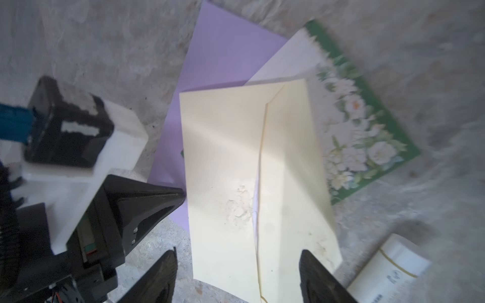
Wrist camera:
Q1. Would pulling the cream envelope at <222, 157> toward the white glue stick at <393, 268> mean dragging it to the right in the image?
A1. Yes.

Q2. Suppose I rotate this shot 90° counterclockwise to make it portrait. Will the green floral card at <361, 118> sit higher or lower in the frame than the cream envelope at <222, 157>?
A2. Higher.

Q3. From the viewpoint of someone looking out from the camera, is the green floral card at <361, 118> on their right or left?
A3. Right.

Q4. From the camera's view, which side of the white glue stick at <393, 268>, right or left, is farther from the gripper?
A4. Right.

